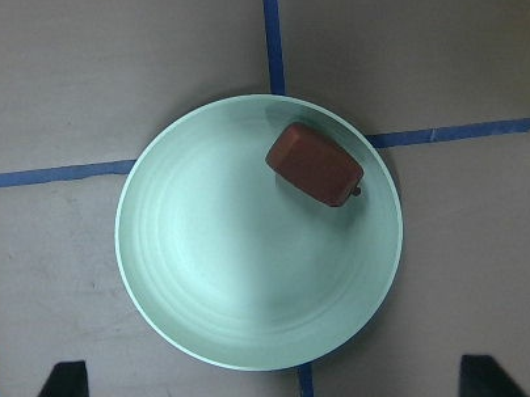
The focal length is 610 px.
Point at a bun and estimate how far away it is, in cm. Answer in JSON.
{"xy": [314, 165], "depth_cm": 39.2}
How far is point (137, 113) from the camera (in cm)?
43.1
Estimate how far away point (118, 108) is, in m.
0.430
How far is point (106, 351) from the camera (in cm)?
46.0
